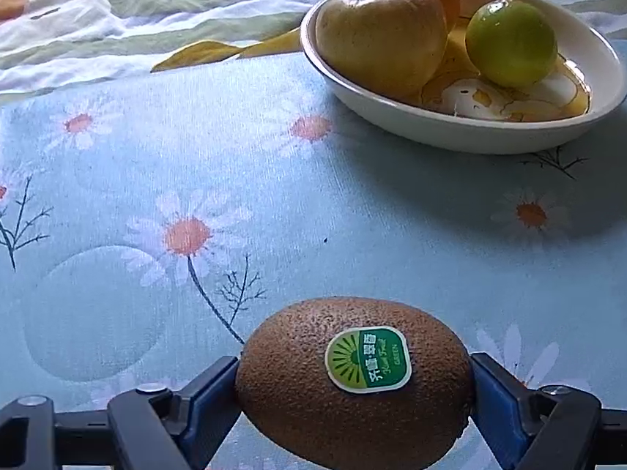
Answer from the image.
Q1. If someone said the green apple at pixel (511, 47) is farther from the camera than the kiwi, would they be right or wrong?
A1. right

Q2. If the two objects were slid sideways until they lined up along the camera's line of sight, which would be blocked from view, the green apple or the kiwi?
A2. the green apple

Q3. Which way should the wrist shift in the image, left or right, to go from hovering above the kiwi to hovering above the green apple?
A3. right

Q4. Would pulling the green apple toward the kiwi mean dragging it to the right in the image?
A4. no

